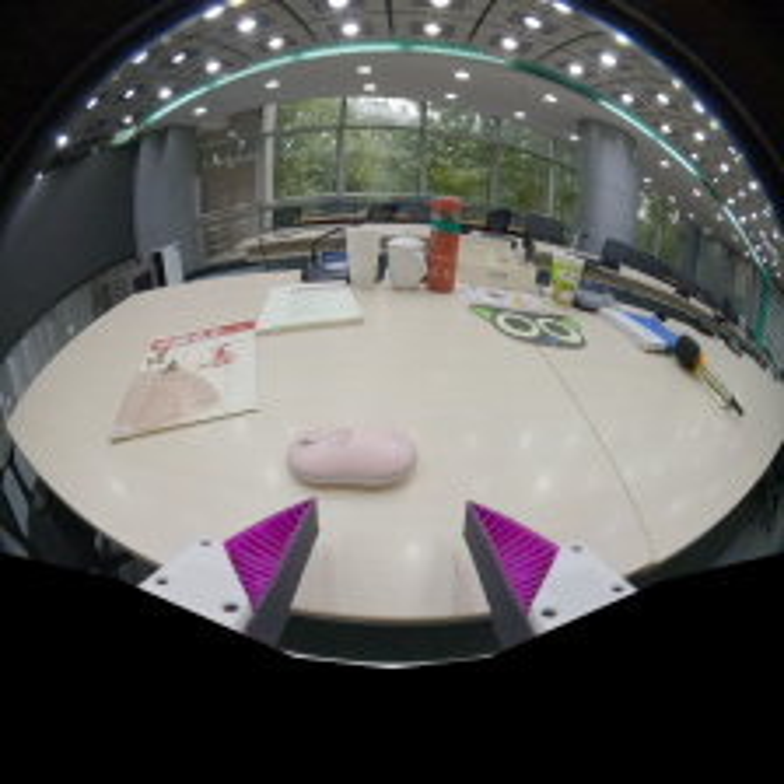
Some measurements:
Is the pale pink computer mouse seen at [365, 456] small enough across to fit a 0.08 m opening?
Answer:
Yep
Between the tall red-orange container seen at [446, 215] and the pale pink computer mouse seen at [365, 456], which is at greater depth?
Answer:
The tall red-orange container is more distant.
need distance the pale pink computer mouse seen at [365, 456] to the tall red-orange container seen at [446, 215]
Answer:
55.8 cm or so.
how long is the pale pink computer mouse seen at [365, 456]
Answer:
Looks like 10.1 cm.
